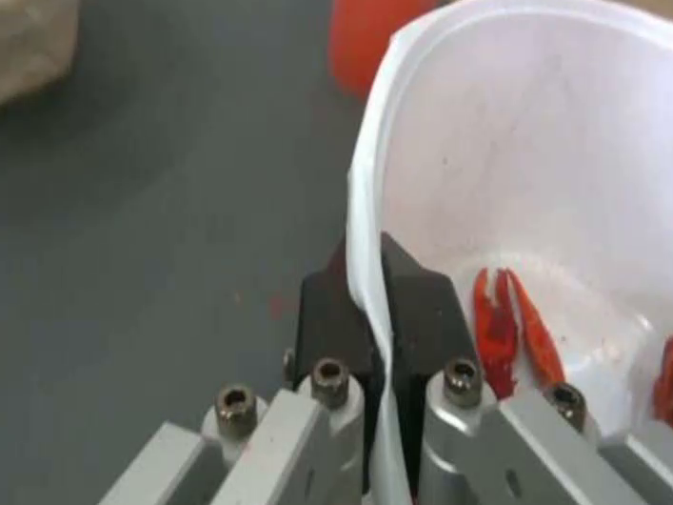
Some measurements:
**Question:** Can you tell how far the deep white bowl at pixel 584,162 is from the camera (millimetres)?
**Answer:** About 198mm.

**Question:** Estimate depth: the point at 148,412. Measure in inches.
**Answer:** About 6.6in.

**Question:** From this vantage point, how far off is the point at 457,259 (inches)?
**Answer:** About 8.3in.

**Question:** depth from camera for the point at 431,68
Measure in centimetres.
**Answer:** About 15.9cm.

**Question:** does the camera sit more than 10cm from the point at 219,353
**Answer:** Yes.

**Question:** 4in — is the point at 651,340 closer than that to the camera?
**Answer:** No.

